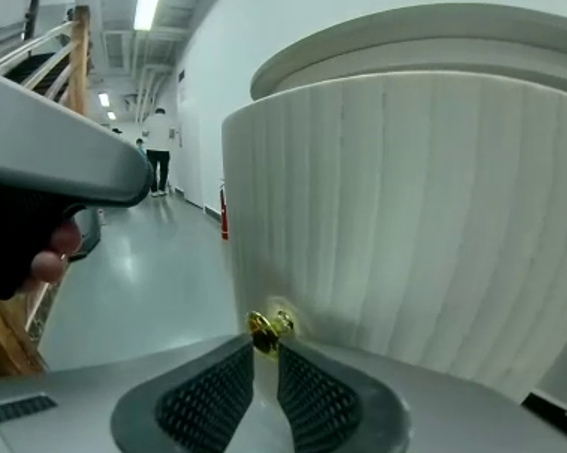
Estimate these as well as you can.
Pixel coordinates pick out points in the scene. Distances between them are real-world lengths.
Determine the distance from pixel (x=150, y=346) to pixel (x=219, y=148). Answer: approx 159.3cm
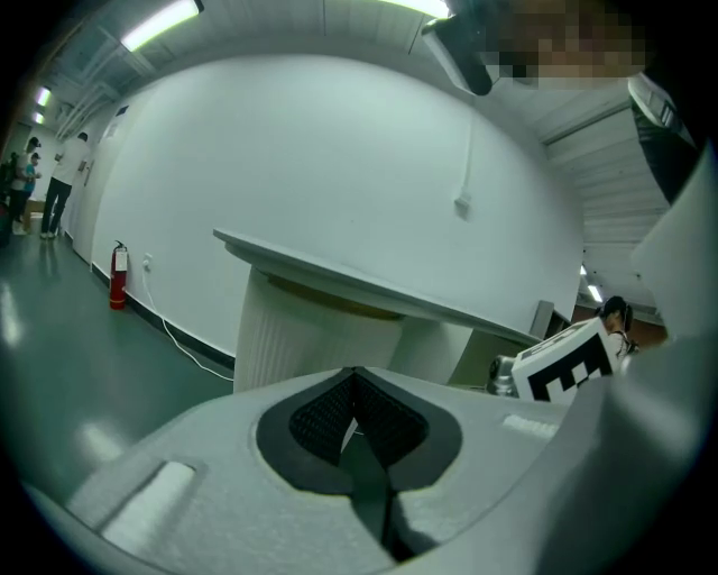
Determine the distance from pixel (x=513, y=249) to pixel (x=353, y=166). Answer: approx 109.9cm
